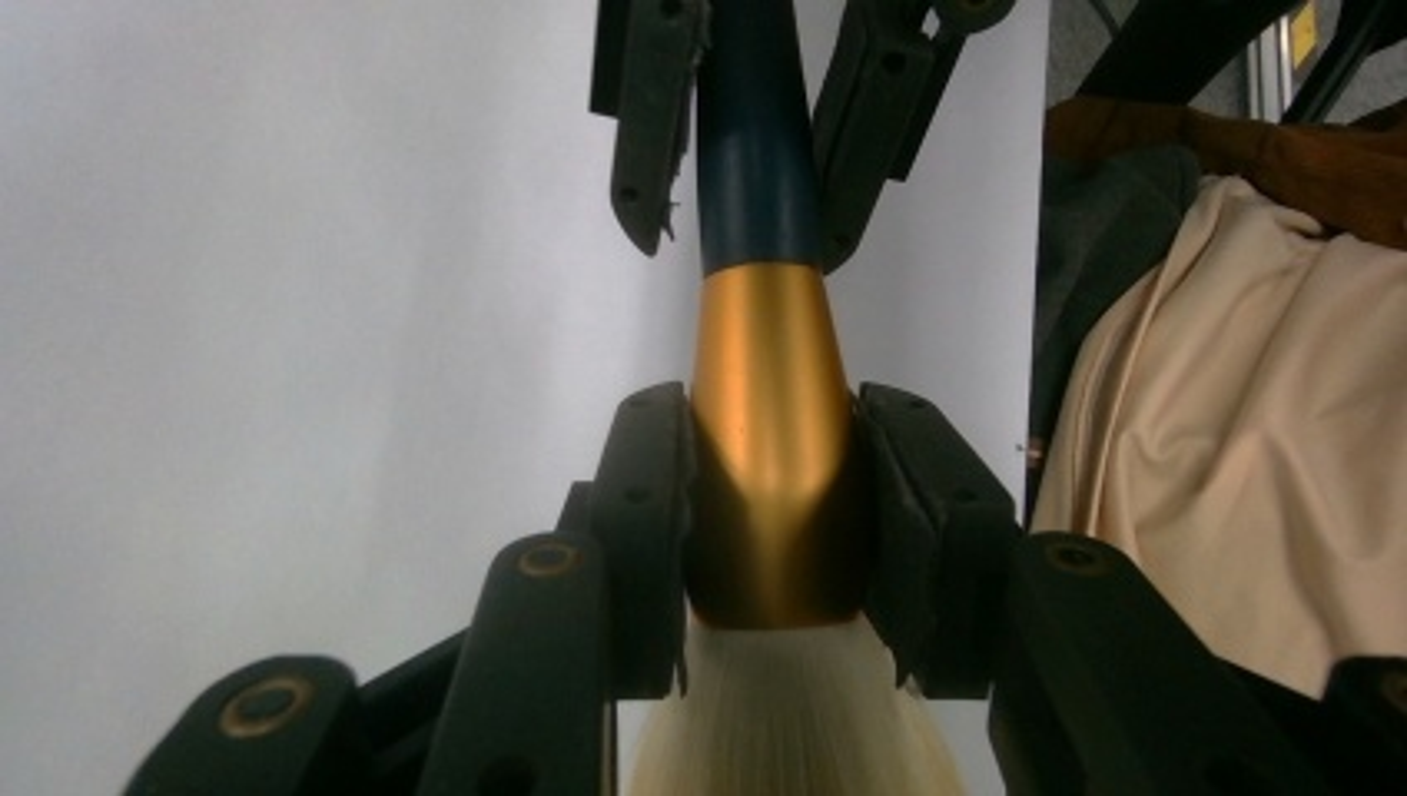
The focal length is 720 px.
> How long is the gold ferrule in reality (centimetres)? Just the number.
3.9
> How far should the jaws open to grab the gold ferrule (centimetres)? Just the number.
1.7
